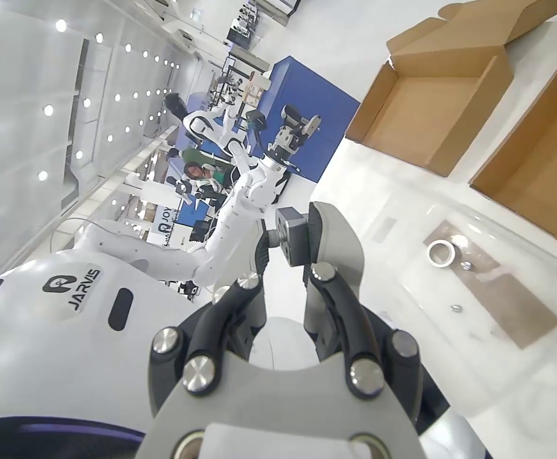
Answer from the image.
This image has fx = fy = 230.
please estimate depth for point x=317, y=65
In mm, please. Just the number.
2876
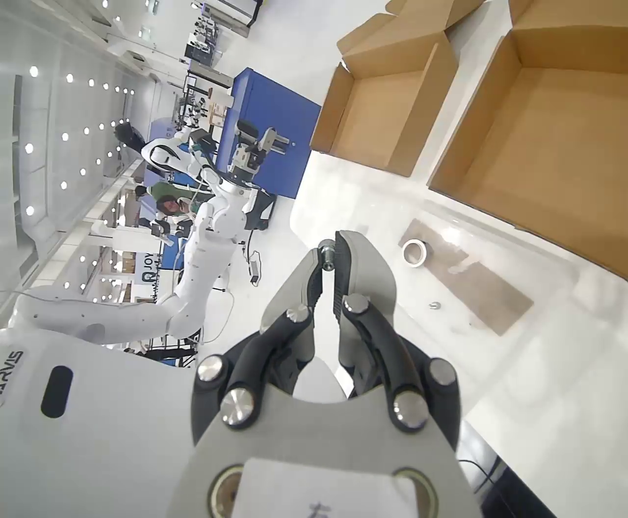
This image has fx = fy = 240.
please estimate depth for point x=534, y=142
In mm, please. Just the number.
296
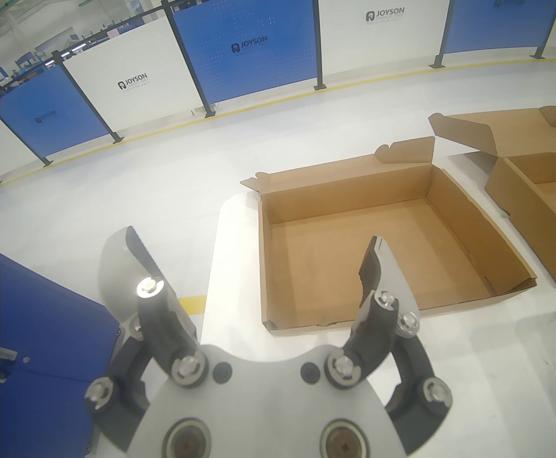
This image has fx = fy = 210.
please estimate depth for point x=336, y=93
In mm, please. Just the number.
2547
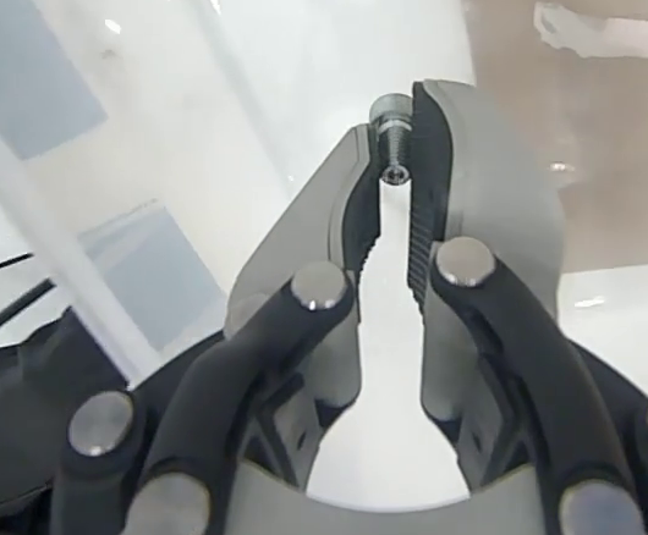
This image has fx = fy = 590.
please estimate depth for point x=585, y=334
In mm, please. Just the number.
253
